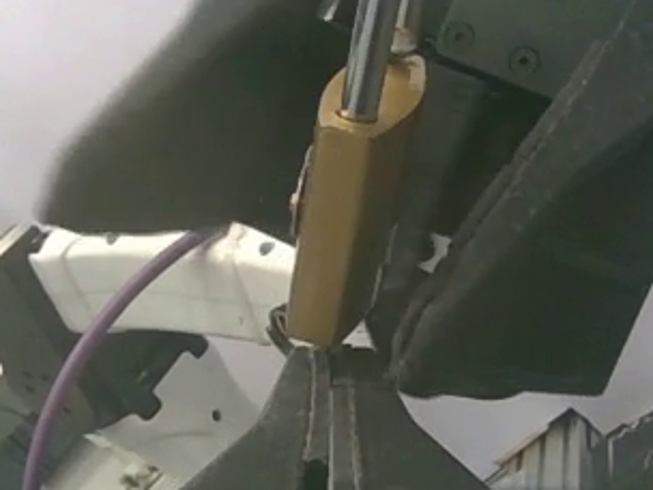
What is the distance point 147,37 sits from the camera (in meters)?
0.786

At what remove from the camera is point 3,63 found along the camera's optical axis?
0.836 m

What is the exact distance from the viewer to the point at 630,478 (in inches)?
27.88

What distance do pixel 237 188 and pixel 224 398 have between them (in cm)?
35.4

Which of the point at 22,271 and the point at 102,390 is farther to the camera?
the point at 102,390

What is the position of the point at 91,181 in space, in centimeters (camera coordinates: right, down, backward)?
(-3.7, -1.0, -14.9)

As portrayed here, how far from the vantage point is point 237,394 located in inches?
21.05

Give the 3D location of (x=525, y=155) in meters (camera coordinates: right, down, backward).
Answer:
(0.032, -0.014, -0.149)

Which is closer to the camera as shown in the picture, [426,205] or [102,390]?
[426,205]

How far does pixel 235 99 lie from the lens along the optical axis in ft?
0.581

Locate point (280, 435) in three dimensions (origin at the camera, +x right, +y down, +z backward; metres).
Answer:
(-0.005, 0.020, -0.100)

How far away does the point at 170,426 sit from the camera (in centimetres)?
50.1

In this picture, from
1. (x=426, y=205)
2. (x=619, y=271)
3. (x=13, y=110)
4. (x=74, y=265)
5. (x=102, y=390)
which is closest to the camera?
(x=619, y=271)

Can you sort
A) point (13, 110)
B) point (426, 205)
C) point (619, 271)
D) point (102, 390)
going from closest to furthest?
point (619, 271) → point (426, 205) → point (102, 390) → point (13, 110)

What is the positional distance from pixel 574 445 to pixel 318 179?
0.743 m

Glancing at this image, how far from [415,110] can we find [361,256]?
22mm

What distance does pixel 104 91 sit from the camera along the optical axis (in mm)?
818

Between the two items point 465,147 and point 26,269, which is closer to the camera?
point 465,147

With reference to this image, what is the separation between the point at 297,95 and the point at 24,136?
71.9cm

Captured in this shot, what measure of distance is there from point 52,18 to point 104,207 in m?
0.705

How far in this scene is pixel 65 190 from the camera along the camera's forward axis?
0.144 meters

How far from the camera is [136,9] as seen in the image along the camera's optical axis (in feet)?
2.557

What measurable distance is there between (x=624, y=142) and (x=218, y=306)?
0.270 metres
